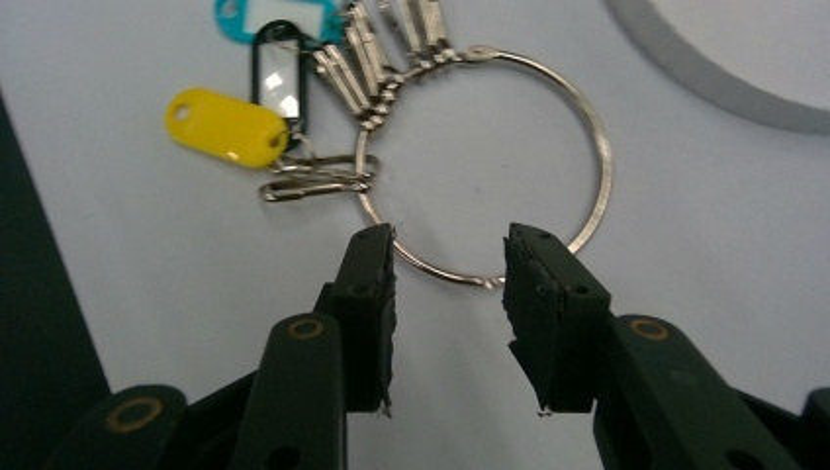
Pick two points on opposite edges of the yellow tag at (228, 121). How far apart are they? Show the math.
Actual span ≈ 2.1 cm
Endpoints: (218, 155), (236, 99)
Span in pixels = √((236 − 218)² + (155 − 99)²) = 59 px
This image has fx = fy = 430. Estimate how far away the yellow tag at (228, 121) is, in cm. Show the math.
Distance from the camera = focal length × actual span ÷ span in pixels = 430 × 2.1 ÷ 59 = 15.3 cm
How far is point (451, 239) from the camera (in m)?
0.15
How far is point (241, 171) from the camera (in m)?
0.15
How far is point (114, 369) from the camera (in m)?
0.14
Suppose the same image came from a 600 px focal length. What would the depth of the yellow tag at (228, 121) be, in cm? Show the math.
Distance from the camera = focal length × actual span ÷ span in pixels = 600 × 2.1 ÷ 59 = 21.4 cm
